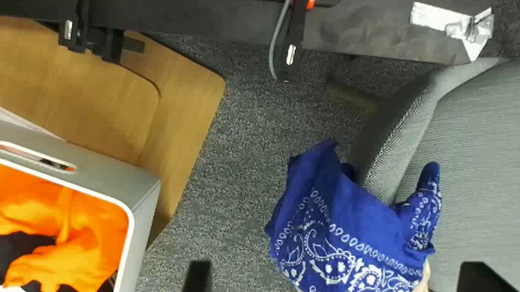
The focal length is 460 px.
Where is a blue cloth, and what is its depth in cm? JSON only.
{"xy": [351, 246], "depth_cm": 51.8}
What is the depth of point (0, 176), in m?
0.657
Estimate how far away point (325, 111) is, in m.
1.246
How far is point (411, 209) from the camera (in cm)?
53.7
